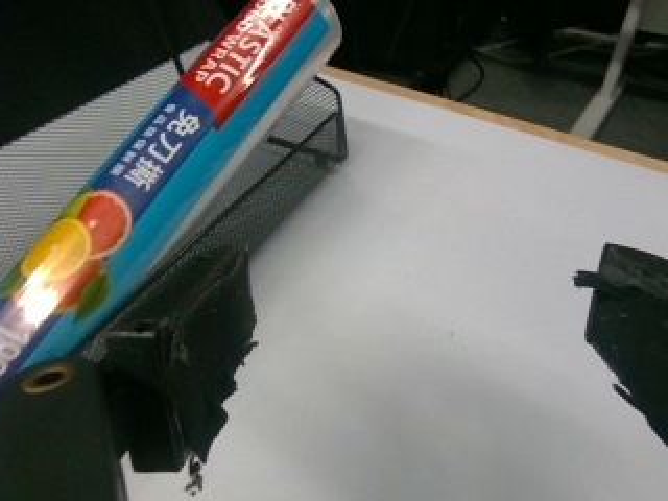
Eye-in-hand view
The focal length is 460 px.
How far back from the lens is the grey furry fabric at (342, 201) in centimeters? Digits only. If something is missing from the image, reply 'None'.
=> None
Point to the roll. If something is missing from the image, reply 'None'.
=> (130, 199)
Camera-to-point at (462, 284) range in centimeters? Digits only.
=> 29.1
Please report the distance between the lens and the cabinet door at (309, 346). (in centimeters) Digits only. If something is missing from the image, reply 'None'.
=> None
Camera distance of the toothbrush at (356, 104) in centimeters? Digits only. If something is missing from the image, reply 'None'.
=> None
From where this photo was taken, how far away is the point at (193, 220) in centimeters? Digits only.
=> 26.4
